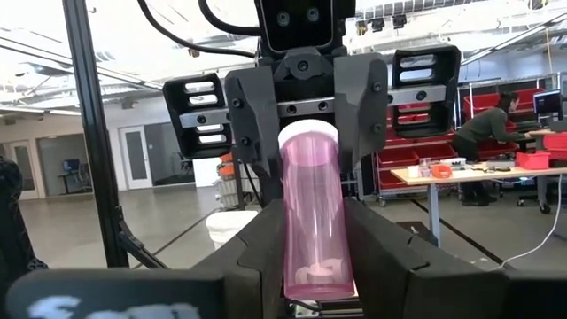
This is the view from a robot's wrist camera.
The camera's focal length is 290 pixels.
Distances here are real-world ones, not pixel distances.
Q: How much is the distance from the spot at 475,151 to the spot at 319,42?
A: 13.6 ft
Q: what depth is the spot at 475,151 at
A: 11.8 ft
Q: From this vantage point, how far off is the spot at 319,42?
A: 0.6 ft
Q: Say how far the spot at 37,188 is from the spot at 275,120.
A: 22.1 ft
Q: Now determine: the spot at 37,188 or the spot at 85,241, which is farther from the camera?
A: the spot at 37,188
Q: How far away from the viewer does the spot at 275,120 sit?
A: 0.5 ft
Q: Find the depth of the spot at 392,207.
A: 13.9 ft
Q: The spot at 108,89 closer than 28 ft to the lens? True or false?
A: true
